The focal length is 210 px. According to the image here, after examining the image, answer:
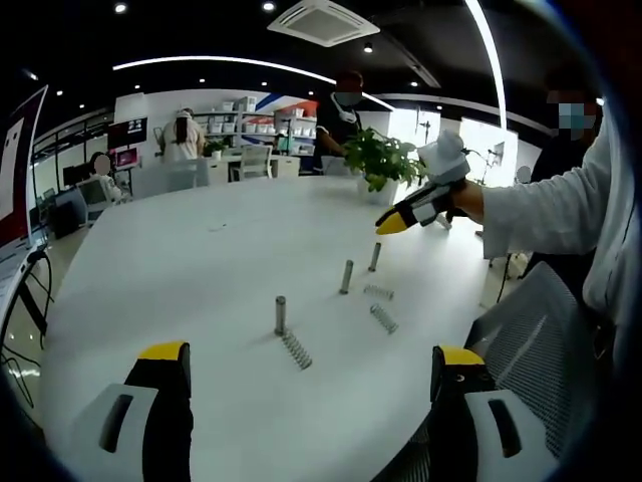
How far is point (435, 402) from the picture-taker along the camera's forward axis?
5.8cm

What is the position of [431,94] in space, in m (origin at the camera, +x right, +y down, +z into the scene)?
(2.449, -3.317, 3.121)

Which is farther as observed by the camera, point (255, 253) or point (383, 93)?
point (383, 93)

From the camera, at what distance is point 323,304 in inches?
12.43

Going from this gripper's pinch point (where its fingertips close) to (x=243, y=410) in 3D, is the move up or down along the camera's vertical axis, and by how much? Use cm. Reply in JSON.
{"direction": "down", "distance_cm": 9.9}

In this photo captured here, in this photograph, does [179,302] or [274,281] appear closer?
[179,302]

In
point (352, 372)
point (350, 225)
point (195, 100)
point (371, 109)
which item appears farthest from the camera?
point (371, 109)

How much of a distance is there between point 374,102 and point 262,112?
120.47 inches

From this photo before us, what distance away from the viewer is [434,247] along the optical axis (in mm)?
555

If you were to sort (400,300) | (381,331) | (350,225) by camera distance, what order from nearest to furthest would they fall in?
(381,331) < (400,300) < (350,225)

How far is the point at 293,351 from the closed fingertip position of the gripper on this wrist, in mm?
138

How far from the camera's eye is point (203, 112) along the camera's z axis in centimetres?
384.6

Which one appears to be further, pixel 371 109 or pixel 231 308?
pixel 371 109

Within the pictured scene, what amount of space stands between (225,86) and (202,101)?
0.685 meters

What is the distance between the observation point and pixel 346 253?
0.470m

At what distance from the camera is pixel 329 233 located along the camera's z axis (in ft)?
1.836

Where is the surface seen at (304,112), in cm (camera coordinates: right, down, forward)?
(-34.7, -377.9, 496.0)

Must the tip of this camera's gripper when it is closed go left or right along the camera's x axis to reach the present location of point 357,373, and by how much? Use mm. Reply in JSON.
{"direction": "right", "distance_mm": 43}

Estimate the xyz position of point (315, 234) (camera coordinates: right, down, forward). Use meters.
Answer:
(-0.004, -0.041, 0.546)

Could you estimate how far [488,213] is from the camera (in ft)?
0.764

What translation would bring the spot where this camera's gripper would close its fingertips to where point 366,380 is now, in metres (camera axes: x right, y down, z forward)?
(0.053, 0.088, 0.089)

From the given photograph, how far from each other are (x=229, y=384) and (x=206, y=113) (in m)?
5.774

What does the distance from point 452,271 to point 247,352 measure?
1.548 ft

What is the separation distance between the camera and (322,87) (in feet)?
14.752

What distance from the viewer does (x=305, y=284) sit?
356mm

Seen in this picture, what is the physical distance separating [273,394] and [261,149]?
3.139m

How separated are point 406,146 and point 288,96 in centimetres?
548.3
